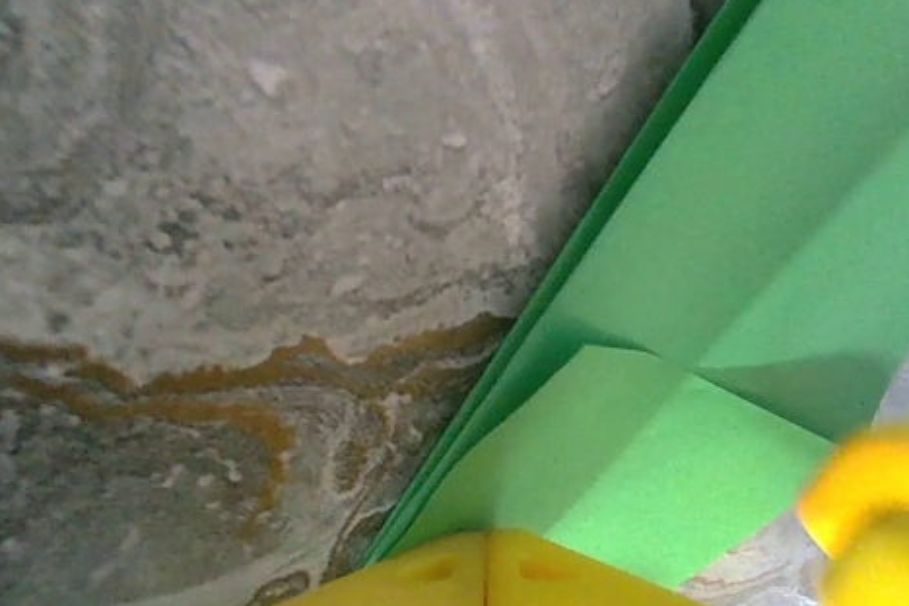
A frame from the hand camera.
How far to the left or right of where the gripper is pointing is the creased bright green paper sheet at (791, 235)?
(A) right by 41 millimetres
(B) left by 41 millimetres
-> A
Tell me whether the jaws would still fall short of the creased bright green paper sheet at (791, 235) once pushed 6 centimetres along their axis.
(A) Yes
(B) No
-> B
